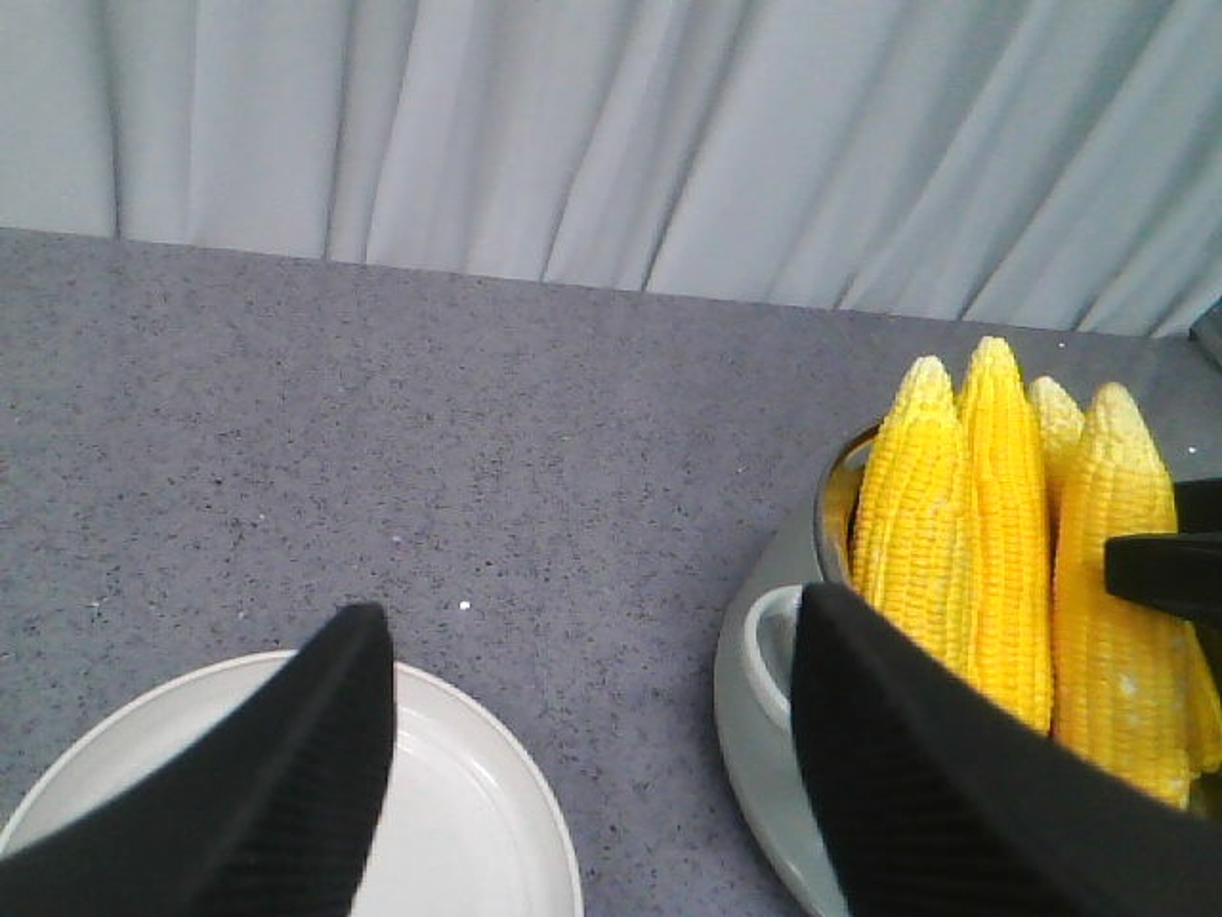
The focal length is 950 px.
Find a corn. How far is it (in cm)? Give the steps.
Location: (1012, 677)
Opposite edges: (977, 537), (1049, 534)
Span in the image = √((1049 − 977)² + (537 − 534)²) = 72 px
Physical span ≈ 3.0 cm
Distance from the camera = focal length × physical span / span in the image = 950 × 3.0 / 72 = 39.6 cm
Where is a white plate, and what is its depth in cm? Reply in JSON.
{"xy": [472, 841], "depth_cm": 36.9}
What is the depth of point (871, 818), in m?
0.095
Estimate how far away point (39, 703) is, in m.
0.376
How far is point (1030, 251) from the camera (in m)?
0.806
